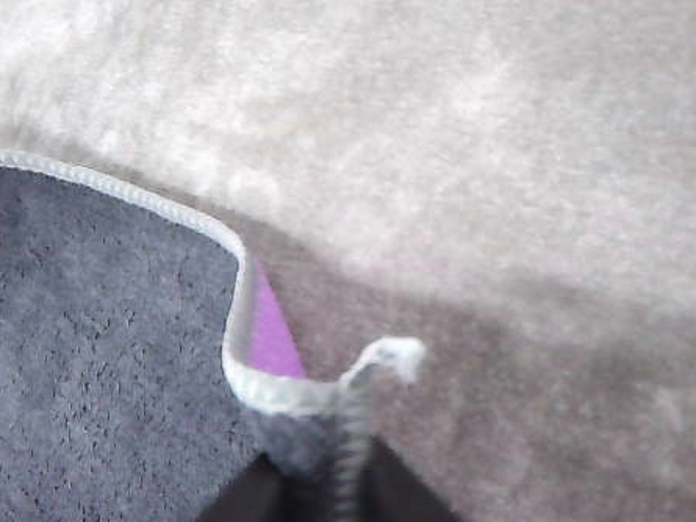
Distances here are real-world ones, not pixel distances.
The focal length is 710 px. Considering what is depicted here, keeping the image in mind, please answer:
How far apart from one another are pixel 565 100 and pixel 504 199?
2.3 cm

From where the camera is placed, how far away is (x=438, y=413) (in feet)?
0.474

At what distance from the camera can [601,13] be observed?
152mm

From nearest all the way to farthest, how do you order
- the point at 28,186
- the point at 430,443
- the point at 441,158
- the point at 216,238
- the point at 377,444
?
the point at 377,444 → the point at 430,443 → the point at 441,158 → the point at 216,238 → the point at 28,186

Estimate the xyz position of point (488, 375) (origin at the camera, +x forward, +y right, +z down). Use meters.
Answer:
(0.141, 0.028, 0.023)

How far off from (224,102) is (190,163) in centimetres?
2.1

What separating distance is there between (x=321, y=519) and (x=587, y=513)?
4.8 cm

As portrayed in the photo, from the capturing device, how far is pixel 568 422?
0.425ft

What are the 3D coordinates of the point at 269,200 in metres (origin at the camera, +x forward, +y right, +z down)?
(0.193, -0.021, -0.016)

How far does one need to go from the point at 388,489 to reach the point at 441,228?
7.1 centimetres

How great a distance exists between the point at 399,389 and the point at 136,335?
0.304 feet

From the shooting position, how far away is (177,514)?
0.579ft

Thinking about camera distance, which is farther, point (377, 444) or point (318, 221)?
point (318, 221)

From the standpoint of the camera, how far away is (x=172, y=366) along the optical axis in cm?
19.4

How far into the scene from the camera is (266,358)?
16.3 cm

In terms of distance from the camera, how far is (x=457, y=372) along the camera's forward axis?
0.475 ft

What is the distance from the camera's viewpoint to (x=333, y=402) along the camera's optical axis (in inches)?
4.09

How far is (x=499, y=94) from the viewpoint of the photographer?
0.160 metres

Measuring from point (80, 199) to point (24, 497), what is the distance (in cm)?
9.9

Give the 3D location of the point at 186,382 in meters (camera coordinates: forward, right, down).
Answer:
(0.189, -0.044, 0.033)

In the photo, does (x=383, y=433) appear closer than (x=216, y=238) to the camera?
Yes

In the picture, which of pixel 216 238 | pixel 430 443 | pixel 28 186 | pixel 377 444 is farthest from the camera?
pixel 28 186

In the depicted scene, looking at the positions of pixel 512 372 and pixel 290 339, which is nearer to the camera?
pixel 512 372
